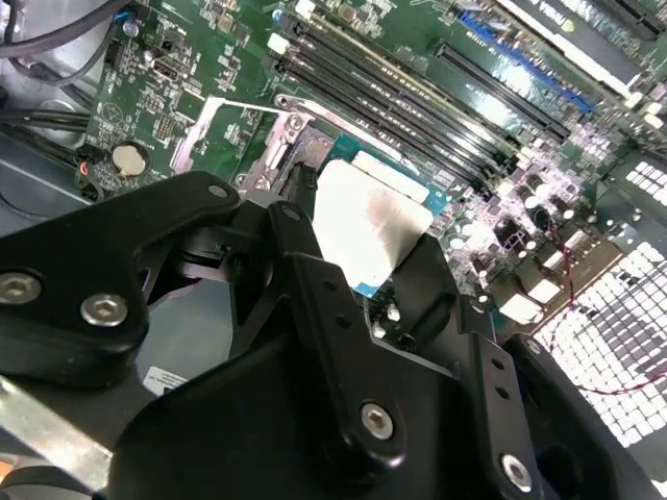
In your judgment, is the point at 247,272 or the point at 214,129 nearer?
the point at 247,272

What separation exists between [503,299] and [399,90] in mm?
152

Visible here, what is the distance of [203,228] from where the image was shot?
101mm

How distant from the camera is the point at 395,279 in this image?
0.163 meters

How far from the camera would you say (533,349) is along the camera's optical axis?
113 millimetres

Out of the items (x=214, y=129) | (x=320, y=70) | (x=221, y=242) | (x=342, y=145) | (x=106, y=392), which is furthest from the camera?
(x=214, y=129)

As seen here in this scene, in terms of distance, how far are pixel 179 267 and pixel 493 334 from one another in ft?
0.279

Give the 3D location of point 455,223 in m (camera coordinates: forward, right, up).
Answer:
(0.272, 0.082, 0.015)

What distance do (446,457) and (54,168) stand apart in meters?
0.304

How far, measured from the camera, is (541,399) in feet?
0.337

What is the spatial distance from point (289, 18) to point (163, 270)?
153 millimetres

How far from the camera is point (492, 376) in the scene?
8.9 cm

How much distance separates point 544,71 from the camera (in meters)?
0.208

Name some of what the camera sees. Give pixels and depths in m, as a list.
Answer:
- cpu (370, 225): 0.153 m

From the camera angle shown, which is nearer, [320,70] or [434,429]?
[434,429]

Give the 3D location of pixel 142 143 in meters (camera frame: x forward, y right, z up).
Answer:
(0.254, -0.117, 0.064)

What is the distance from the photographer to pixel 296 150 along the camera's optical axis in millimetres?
248

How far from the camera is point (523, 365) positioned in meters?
0.110
